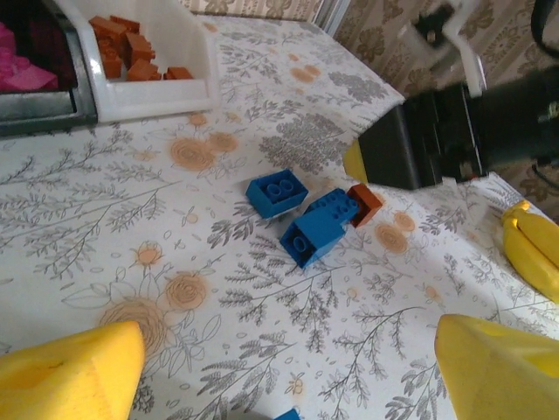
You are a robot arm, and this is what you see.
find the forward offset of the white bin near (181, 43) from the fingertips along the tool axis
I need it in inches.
12.6 in

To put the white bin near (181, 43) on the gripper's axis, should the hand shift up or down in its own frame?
up

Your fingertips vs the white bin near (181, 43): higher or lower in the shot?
lower

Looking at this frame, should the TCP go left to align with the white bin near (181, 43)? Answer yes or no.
yes

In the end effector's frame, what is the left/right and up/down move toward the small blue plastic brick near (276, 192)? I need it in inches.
left: 0.3 in / down: 1.9 in

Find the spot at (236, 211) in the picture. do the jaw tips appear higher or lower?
lower

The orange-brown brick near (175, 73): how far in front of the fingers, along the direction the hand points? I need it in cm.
29.3 cm

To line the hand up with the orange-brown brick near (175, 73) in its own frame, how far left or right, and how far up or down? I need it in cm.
left: 10.9 cm / up: 4.7 cm

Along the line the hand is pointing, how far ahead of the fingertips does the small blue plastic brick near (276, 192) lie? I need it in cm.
21.6 cm

